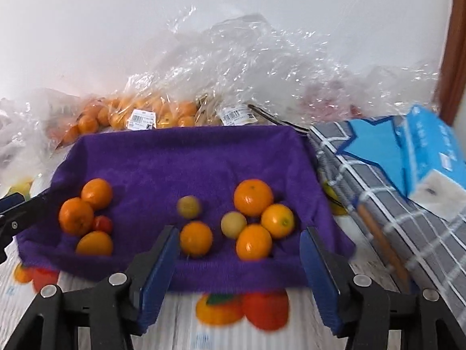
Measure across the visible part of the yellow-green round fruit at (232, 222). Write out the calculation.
Actual size ≈ 2.7 cm
Edge pixels: (224, 234), (240, 213)
Apparent size = √((240 − 224)² + (234 − 213)²) = 26 px
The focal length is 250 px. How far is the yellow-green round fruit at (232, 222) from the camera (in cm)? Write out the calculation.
Depth = focal length × actual size ÷ apparent size = 250 × 2.7 ÷ 26 = 26.0 cm
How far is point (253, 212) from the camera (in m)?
0.252
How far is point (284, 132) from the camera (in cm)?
33.7
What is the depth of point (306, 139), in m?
0.331
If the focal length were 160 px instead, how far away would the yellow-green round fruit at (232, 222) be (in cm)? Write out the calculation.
Depth = focal length × actual size ÷ apparent size = 160 × 2.7 ÷ 26 = 16.6 cm
